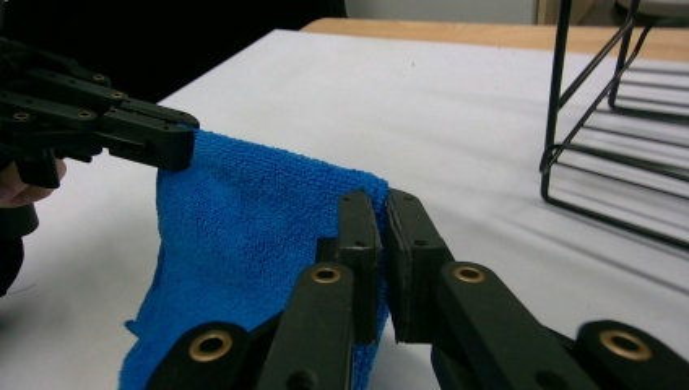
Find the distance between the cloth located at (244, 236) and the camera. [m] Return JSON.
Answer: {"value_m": 0.166}
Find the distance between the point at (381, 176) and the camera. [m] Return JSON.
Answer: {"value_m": 0.276}
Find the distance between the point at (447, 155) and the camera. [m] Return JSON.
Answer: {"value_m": 0.272}
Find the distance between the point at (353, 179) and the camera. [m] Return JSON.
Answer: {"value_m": 0.117}
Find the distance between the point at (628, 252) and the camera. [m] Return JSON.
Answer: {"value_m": 0.182}
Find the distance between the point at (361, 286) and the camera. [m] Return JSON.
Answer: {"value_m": 0.076}
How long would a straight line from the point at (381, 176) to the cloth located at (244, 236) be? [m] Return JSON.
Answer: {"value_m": 0.138}
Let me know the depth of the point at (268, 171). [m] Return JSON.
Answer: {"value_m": 0.157}
